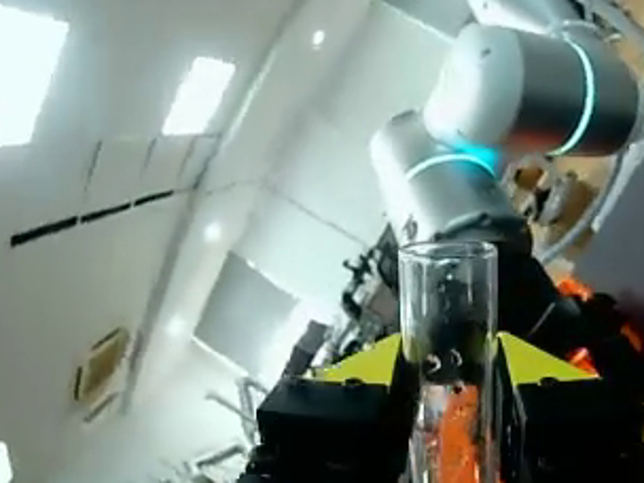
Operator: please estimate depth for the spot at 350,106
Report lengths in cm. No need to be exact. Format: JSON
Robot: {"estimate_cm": 503}
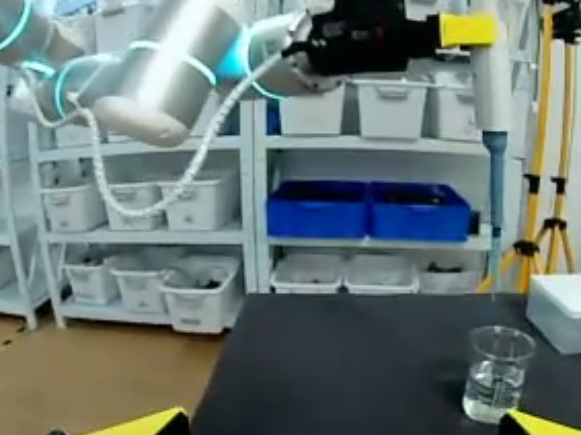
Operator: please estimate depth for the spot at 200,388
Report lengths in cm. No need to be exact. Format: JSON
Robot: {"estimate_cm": 165}
